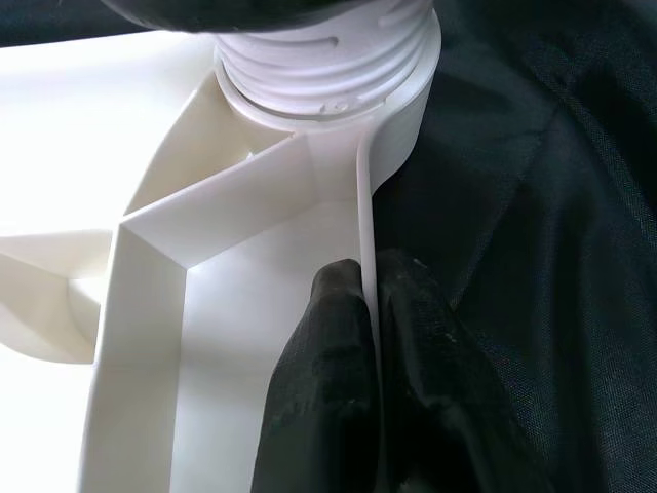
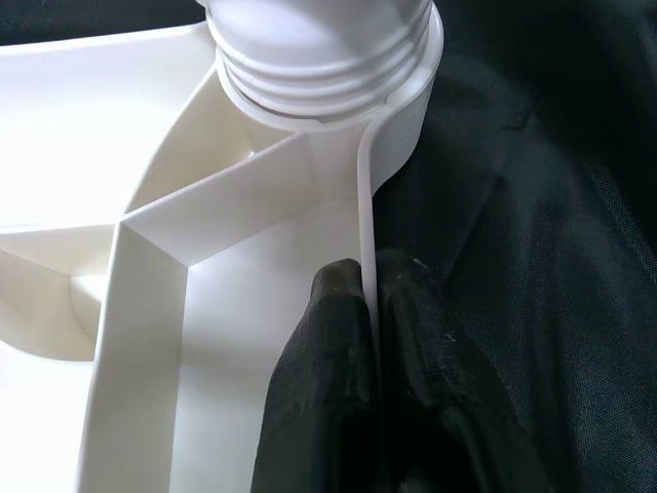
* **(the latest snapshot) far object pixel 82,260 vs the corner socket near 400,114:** pixel 82,260
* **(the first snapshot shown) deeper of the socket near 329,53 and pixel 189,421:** pixel 189,421
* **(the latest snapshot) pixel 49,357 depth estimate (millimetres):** 137
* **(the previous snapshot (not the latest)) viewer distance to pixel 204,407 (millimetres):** 119
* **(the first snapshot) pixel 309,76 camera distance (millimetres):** 96
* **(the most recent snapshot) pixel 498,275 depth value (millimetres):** 130
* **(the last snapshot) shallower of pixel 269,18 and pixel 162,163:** pixel 269,18
